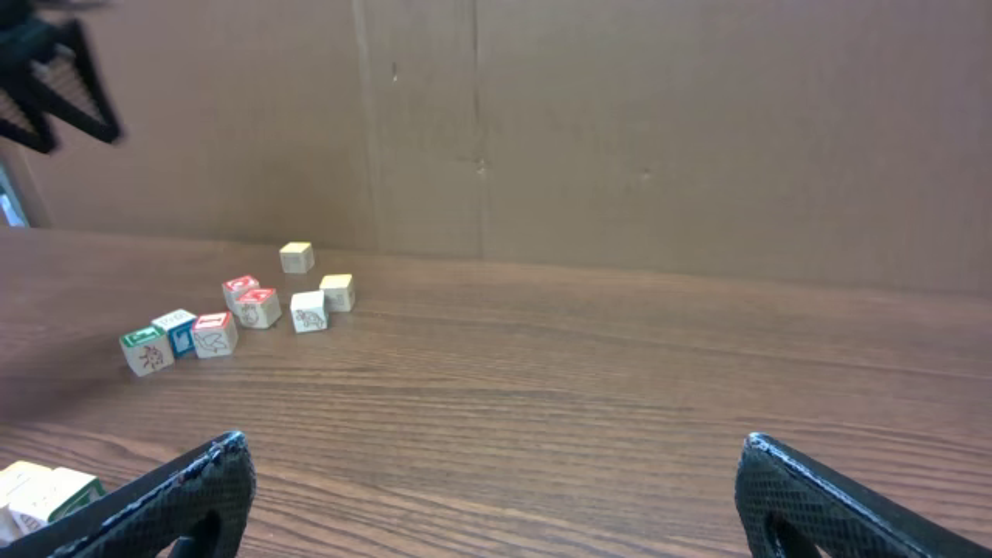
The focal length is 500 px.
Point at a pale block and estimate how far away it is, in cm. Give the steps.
Position in the image: (214, 330)
Edges: (212, 313), (218, 355)
Apparent size = sqrt((218 - 212)**2 + (355 - 313)**2) = 42 px
Real size ~ 3.9 cm
Depth = focal length * real size / apparent size = 500 * 3.9 / 42 = 46.4 cm
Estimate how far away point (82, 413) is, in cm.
39.5
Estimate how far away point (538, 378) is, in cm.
42.1
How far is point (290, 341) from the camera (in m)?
0.48
